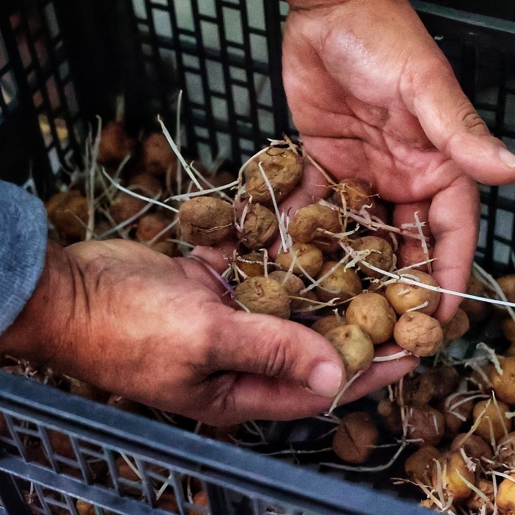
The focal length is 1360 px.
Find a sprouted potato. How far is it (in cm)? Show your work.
Position in the image: (355, 438)
Edges: (347, 461), (363, 412)
Span in pixels = √((363 − 347)² + (461 − 412)²) = 52 px
Physical span ≈ 3.0 cm
Distance = focal length × physical span / span in pixels = 1360 × 3.0 / 52 = 78.5 cm
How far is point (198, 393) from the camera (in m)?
0.702
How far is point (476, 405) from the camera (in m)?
0.806
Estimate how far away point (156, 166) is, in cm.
94.8
